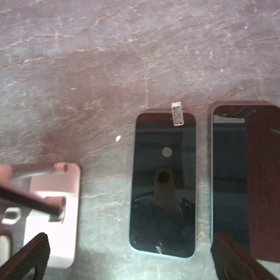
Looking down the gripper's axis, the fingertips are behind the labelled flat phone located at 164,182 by 9 cm.
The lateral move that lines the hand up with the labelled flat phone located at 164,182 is 4 cm right.
